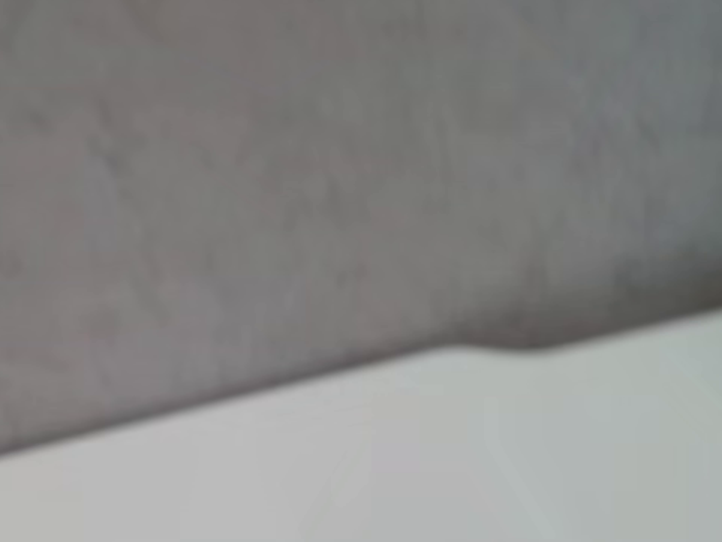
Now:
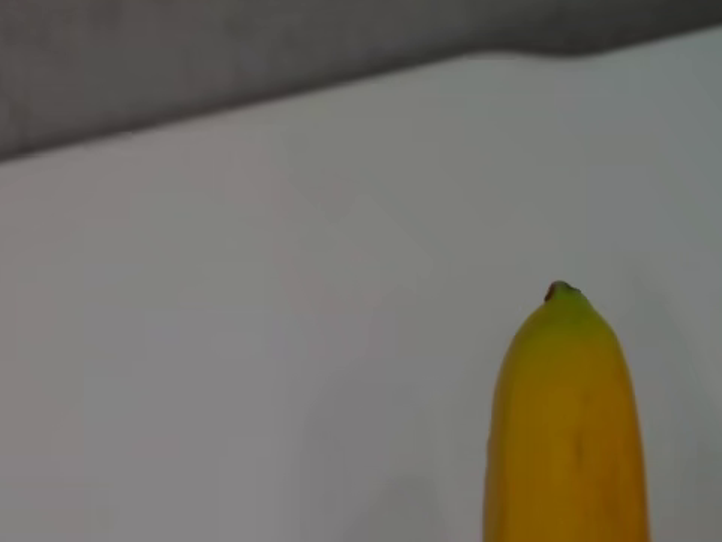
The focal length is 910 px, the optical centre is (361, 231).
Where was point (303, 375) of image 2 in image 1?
out of view
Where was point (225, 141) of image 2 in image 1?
[198, 421]
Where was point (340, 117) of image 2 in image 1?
[311, 395]
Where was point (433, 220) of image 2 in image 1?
[399, 503]
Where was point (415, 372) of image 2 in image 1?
out of view
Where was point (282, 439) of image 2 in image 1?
out of view
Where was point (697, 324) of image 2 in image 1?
out of view
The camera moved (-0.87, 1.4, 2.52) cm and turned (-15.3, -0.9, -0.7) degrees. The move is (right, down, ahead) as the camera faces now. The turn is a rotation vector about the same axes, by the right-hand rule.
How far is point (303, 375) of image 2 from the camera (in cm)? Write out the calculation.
Same point in image 1: out of view, so can't triangulate
Depth ≈ 34.4 cm
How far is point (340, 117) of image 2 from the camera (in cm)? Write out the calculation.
Same point in image 1: (311, 395)
Lens distortion: small
Corrected for the turn = (311, 395) rotated by (15.3, 0.9, 0.7) degrees = (325, 149)
Shift in y = 149 - 117 = 32 px
Pixels from centre = 149 - 231 = -82 px
Depth = (focal length × move down - pixels from centre × move ahead) / shift = (910 × 1.4 - (-82) × 2.52) / 32 = (1274 - (-206.64)) / 32 = 1480.64 / 32 = 46.3 cm
